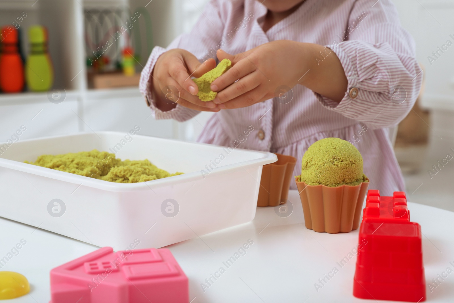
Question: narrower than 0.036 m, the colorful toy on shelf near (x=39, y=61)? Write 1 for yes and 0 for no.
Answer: 0

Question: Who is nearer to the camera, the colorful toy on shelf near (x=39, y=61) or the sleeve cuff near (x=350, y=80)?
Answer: The sleeve cuff

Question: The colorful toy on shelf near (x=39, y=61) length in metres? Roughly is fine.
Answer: 0.14 m

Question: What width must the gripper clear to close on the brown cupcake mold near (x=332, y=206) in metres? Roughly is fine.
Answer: 0.06 m

